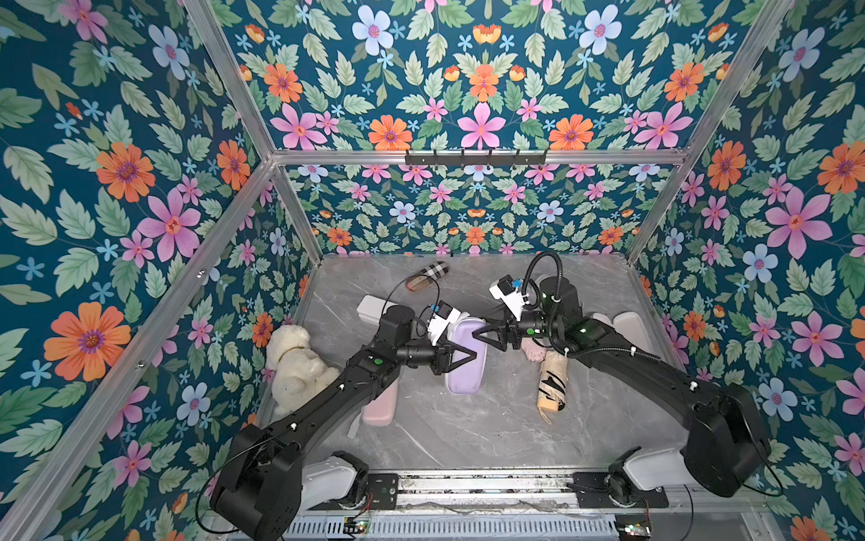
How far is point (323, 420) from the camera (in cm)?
48.0
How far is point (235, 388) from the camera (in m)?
0.84
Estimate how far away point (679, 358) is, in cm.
101.9
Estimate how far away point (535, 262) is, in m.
0.65
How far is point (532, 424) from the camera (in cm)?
85.5
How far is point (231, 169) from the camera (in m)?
0.82
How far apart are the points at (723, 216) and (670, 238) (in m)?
0.22
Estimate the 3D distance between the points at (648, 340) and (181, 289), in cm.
114.1
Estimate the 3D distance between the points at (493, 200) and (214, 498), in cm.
96.7
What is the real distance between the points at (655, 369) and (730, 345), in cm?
51.6
